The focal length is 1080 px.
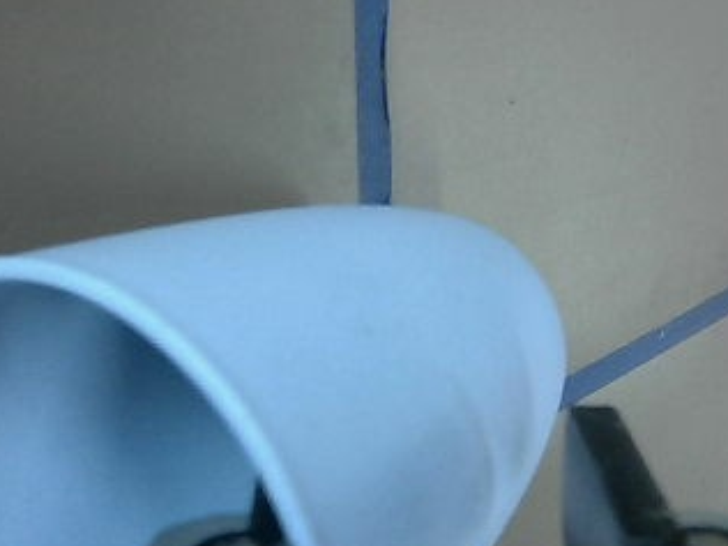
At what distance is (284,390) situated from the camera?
5.50 inches

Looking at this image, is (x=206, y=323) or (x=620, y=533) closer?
(x=620, y=533)

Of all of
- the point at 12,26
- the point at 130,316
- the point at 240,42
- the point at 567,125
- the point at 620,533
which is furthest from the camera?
the point at 567,125

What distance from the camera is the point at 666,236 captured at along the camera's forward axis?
12.99 inches

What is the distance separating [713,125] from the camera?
33.4 cm

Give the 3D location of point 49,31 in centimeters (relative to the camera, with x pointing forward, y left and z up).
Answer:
(17.6, 5.2, 4.0)

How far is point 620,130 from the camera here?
0.30m

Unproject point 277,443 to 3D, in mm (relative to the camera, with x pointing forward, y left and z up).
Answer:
(134, 11, -21)

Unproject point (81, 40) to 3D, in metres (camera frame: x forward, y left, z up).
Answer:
(0.180, 0.048, 0.039)

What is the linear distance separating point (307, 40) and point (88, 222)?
58 mm

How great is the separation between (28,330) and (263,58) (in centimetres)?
6.7

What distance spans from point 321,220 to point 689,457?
0.778 feet

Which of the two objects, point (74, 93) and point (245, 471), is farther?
point (245, 471)

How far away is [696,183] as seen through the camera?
0.34m

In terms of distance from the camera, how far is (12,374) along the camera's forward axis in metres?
0.18

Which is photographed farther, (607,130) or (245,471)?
(607,130)

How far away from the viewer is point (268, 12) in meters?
0.20

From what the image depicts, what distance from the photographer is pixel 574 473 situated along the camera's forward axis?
145 millimetres

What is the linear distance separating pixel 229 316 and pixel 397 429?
28mm

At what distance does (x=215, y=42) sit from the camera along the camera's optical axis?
0.20 metres

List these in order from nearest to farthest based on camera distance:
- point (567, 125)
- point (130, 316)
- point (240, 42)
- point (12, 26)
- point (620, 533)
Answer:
point (620, 533), point (130, 316), point (12, 26), point (240, 42), point (567, 125)

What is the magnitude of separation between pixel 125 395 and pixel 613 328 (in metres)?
0.17
